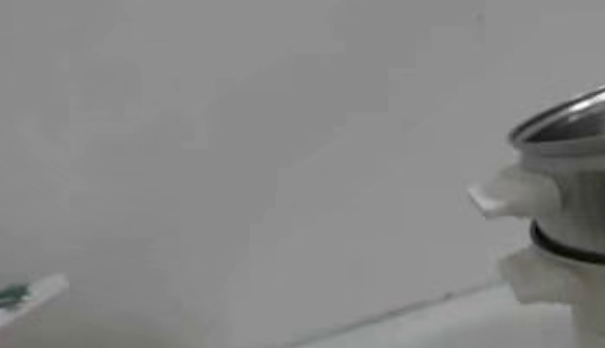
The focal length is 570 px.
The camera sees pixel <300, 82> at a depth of 725 millimetres.
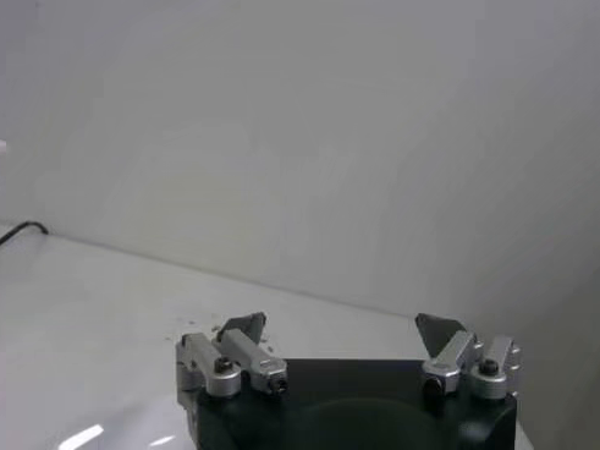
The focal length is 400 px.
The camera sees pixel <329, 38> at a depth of 523 millimetres.
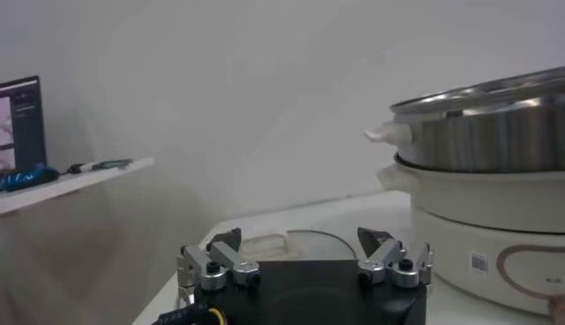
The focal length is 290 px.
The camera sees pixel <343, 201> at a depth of 717 millimetres.
